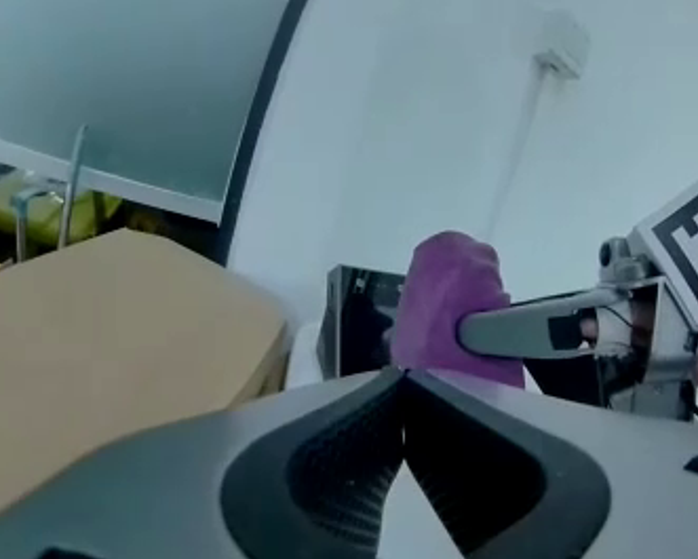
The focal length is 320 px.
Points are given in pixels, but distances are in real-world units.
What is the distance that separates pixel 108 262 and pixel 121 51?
1.714 ft

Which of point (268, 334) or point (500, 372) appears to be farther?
point (268, 334)

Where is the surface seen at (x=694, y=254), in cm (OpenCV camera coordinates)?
(18.4, -0.5, 11.3)

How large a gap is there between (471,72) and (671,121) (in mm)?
681

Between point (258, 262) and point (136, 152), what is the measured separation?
45.1 cm

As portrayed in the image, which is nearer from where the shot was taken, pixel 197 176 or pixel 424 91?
pixel 424 91

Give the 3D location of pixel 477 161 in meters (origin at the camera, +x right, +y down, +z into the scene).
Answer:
(0.179, -0.164, 0.400)

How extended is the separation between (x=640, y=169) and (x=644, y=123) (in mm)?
111

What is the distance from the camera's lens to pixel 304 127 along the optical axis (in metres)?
0.312

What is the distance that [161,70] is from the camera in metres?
0.507

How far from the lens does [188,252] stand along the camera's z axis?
0.348 meters

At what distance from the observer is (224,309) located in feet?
0.938

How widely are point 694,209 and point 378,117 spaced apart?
0.313 metres

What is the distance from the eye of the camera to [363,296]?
1.017ft

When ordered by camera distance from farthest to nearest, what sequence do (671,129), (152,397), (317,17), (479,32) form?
(671,129) → (479,32) → (317,17) → (152,397)

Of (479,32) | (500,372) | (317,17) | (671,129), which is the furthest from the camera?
(671,129)

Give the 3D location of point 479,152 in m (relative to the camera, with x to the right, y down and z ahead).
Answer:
(0.182, -0.175, 0.395)

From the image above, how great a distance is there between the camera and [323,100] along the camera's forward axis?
0.304 m

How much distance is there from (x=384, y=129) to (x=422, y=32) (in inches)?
5.11

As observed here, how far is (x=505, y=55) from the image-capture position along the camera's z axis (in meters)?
0.338

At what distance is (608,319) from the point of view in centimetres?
15.2

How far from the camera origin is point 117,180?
22.64 inches
